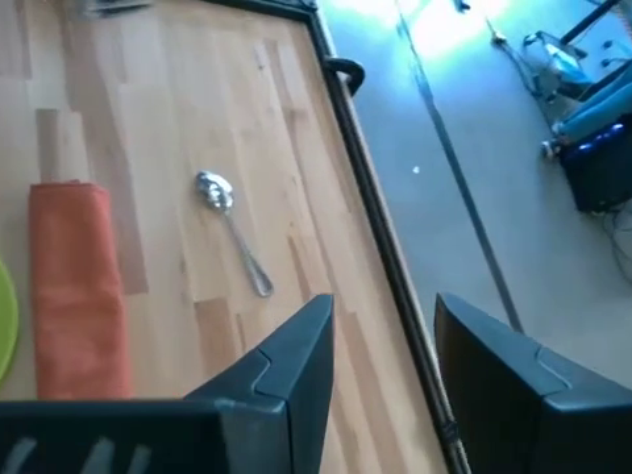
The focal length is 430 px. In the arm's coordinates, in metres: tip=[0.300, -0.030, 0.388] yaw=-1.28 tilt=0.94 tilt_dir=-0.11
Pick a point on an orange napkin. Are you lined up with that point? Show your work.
Orange napkin: at (75, 281)
Spot straight below the gripper: (170, 421)
Gap right in the picture ≈ -0.113 m
Gap up in the picture ≈ 0.121 m
Picture right, in the arm's axes = (cos(yaw), sin(yaw)) = (cos(-1.28), sin(-1.28)) = (0.287, -0.958)
Picture up, in the arm's axes = (-sin(yaw), cos(yaw)) = (0.958, 0.287)
Move = gap right × picture right + gap up × picture up = -0.113 × (0.287, -0.958) + 0.121 × (0.958, 0.287) = (0.083, 0.143) m
Target = tip + move = (0.300, -0.030) + (0.083, 0.143) = (0.383, 0.113) m
Length of the move = √(0.083² + 0.143²) = 0.165 m
Lined up (within 0.02 m)? 0.165 ≥ 0.02, so no
